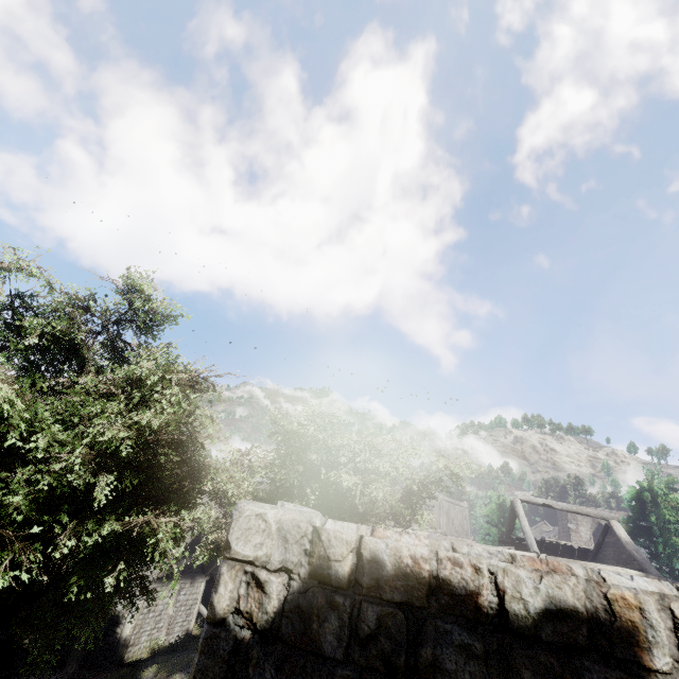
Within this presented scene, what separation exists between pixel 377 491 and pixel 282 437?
4767mm

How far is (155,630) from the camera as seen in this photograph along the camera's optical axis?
57.2ft

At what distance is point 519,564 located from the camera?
242 centimetres

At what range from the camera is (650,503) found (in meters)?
23.7

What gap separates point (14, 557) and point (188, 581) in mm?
19239

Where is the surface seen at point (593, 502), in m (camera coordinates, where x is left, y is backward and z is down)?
(-49.63, -66.31, 31.81)

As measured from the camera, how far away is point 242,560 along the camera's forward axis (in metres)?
2.83

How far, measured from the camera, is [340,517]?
37.0ft

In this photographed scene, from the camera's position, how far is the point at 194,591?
66.1 feet

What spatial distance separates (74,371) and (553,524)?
8830 centimetres

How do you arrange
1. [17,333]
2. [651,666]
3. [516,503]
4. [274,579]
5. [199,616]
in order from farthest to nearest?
1. [199,616]
2. [516,503]
3. [17,333]
4. [274,579]
5. [651,666]

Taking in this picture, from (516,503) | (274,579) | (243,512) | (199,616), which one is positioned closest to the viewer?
(274,579)

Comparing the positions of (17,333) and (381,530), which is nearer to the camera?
(381,530)

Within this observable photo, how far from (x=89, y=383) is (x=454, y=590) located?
611 centimetres

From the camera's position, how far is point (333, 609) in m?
2.54

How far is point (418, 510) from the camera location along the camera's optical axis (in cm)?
1350

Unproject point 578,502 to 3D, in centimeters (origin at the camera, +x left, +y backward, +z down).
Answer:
(-4774, -6775, 3250)

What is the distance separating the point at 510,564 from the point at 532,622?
320mm

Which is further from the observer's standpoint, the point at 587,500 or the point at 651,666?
the point at 587,500

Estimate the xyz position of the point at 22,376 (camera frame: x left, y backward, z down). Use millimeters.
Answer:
(5309, -5691, 614)

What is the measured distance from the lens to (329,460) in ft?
36.6

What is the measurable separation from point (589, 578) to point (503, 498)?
35913 mm

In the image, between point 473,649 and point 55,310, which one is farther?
point 55,310
